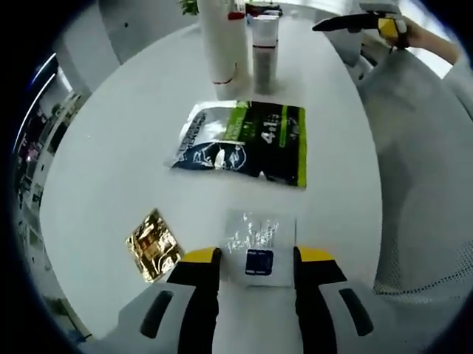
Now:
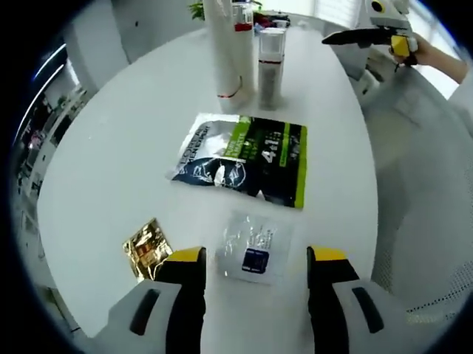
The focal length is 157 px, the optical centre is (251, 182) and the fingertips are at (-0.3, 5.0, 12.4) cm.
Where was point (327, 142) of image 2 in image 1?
[326, 123]
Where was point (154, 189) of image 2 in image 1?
[154, 179]
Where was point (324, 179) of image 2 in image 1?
[325, 158]
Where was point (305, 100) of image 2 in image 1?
[301, 83]
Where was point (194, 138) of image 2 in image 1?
[191, 125]
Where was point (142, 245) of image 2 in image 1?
[145, 237]
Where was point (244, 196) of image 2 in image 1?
[246, 178]
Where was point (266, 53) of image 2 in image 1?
[260, 38]
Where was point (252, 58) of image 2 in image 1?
[246, 46]
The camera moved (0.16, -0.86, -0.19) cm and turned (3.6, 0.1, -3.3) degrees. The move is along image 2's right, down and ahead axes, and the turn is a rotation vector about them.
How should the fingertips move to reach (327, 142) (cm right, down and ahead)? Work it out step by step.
Match in image 1: (326, 123)
Lens distortion: too large to triangulate
Estimated depth ≈ 19.3 cm
Right of the camera ≈ 10.5 cm
Down from the camera ≈ -5.4 cm
Offset = (right, down, depth) − fingertips = (10.5, -5.4, 19.3) − (-0.3, 5.0, 12.4) = (10.8, -10.4, 6.9) cm
Between the fingers? no
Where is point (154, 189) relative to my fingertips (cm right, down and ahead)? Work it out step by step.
Match in image 1: (154, 179)
Lens distortion: too large to triangulate
Estimated depth ≈ 16.5 cm
Right of the camera ≈ -12.0 cm
Down from the camera ≈ 1.0 cm
Offset = (right, down, depth) − fingertips = (-12.0, 1.0, 16.5) − (-0.3, 5.0, 12.4) = (-11.7, -4.0, 4.1) cm
Between the fingers? no
